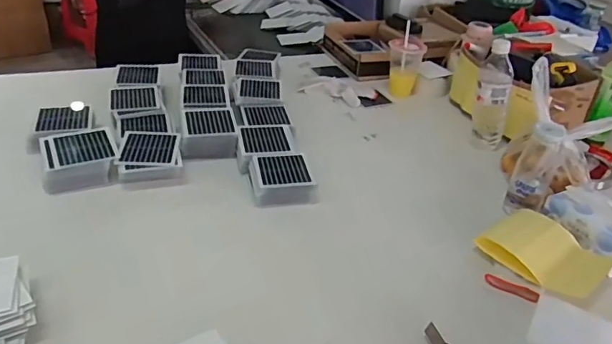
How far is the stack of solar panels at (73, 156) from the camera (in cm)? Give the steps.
Endpoints: (42, 167), (117, 157)
True span ≈ 11.9 cm
Span in pixels = √((117 − 42)² + (167 − 157)²) = 76 px
Focal length ≈ 500 px
Depth = focal length × true span ÷ span in pixels = 500 × 11.9 ÷ 76 = 78.3 cm
